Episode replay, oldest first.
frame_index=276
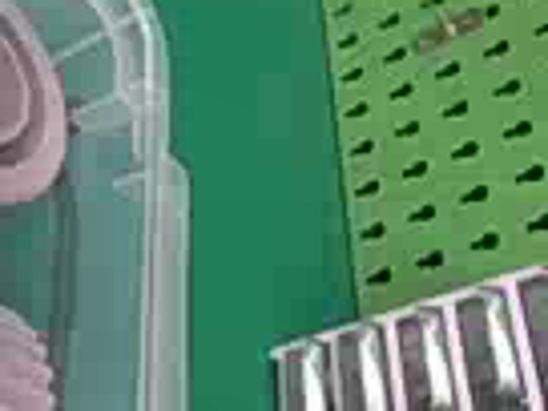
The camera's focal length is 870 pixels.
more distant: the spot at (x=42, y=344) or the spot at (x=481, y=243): The spot at (x=481, y=243)
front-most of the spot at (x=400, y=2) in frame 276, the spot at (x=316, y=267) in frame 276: The spot at (x=316, y=267) in frame 276
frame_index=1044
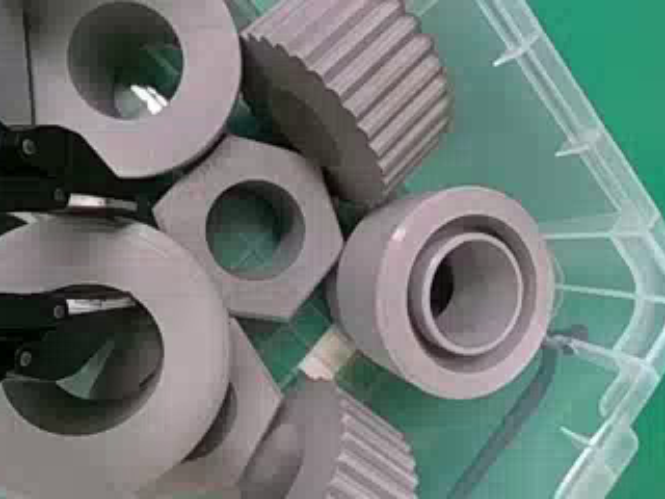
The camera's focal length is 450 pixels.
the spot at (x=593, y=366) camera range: 218 mm
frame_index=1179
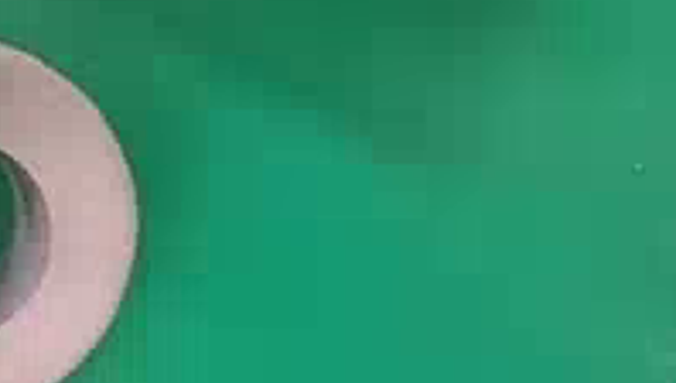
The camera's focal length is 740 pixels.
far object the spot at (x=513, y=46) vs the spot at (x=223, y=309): The spot at (x=513, y=46)
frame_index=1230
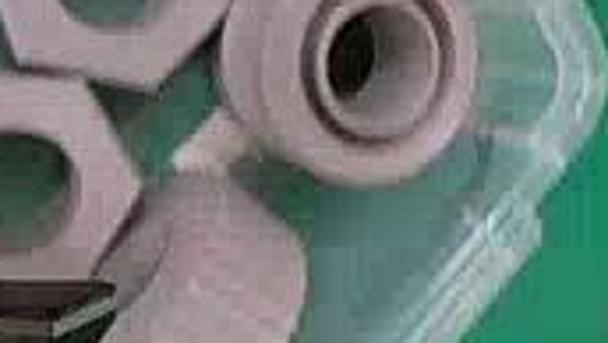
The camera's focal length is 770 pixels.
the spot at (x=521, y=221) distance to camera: 308 mm
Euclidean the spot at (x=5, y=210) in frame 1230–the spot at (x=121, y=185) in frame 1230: 69 mm
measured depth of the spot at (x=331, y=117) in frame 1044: 194 mm
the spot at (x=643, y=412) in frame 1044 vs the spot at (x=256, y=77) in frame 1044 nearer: The spot at (x=256, y=77) in frame 1044
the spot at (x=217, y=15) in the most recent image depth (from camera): 325 mm
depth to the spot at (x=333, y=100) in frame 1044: 183 mm
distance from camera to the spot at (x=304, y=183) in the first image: 795 mm
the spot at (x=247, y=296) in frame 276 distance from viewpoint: 636 mm
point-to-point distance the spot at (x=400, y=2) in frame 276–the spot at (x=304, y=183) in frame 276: 275 mm
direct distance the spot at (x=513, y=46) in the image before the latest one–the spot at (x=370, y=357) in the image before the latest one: 152 mm
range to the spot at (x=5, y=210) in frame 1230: 361 mm
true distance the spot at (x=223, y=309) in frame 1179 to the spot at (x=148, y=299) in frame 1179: 30 mm
